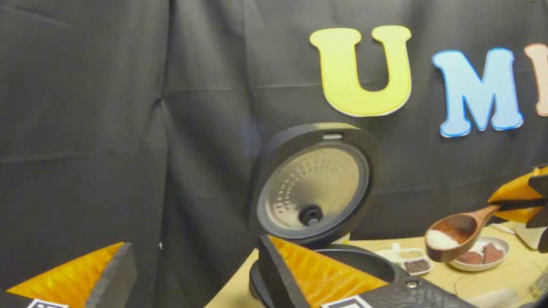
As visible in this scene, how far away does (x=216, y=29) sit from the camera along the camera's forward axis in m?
0.967

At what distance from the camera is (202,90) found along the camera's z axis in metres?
0.970

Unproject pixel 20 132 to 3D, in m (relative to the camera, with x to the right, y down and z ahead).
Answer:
(-0.564, -0.023, 0.470)

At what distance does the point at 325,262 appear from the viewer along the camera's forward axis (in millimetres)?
137

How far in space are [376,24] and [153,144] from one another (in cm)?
93.4

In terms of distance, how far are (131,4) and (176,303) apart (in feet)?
4.642

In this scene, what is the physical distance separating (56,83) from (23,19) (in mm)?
214

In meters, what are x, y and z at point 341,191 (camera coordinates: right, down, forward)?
(0.133, 0.085, 0.549)

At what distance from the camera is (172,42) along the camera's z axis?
3.186 feet

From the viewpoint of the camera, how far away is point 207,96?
97.0 cm

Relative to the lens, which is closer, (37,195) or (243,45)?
(37,195)

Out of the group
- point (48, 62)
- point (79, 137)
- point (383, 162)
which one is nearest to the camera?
point (48, 62)

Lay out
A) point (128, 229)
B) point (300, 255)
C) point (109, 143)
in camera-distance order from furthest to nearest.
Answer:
point (128, 229) → point (109, 143) → point (300, 255)

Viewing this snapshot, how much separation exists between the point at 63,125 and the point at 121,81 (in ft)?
0.908

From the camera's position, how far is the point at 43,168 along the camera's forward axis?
0.539m

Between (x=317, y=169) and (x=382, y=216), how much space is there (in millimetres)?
573

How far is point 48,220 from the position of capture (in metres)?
0.555

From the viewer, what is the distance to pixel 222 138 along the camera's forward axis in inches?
38.54

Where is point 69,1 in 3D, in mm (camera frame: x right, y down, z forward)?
(-548, -463, 537)

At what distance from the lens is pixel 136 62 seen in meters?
0.841

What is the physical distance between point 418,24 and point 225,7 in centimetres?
74.7

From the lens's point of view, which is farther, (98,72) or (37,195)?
(98,72)

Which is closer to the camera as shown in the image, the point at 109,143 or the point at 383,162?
the point at 109,143
